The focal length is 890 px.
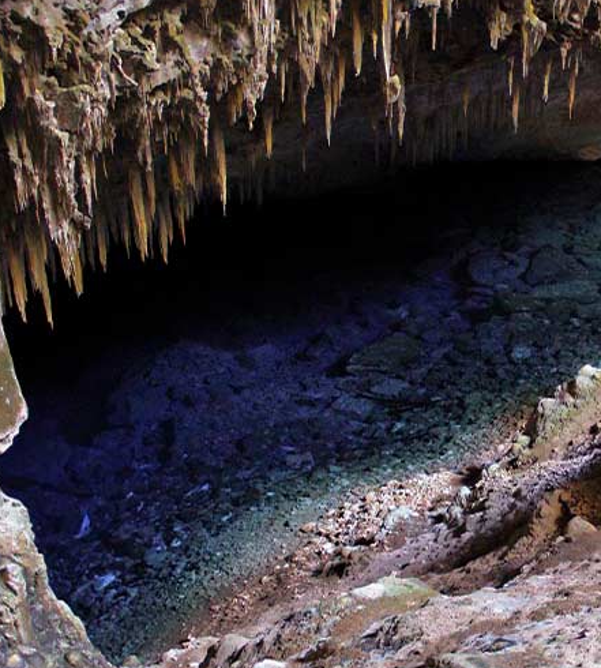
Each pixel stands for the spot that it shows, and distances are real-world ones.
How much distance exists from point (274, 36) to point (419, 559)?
11.8 ft

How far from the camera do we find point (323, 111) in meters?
8.75

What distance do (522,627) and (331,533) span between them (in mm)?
3193

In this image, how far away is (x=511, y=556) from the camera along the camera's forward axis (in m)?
5.06

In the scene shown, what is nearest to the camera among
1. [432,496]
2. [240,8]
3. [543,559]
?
[543,559]

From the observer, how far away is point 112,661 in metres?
5.89

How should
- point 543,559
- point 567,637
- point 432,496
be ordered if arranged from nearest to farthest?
point 567,637, point 543,559, point 432,496

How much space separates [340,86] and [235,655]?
4.13 m

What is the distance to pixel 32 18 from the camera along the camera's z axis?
185 inches

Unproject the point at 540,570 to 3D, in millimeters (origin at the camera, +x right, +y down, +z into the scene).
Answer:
(1239, 1222, 4543)

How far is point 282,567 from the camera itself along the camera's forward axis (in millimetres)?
6438

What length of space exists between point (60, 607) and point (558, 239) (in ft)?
25.8

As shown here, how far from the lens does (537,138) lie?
38.8 ft

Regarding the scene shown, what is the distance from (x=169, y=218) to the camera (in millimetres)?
7655

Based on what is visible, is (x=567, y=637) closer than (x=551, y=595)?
Yes

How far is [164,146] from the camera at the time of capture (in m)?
6.66

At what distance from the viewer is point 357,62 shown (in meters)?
6.22

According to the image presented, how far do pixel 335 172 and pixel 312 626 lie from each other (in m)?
7.91

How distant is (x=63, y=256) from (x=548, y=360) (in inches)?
186

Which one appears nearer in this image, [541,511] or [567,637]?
[567,637]

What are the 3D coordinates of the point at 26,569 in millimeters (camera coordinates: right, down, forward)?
(-1262, 1084, 4102)

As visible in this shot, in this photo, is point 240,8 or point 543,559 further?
point 240,8

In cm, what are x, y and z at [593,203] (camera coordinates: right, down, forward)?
(364, -162, 1104)
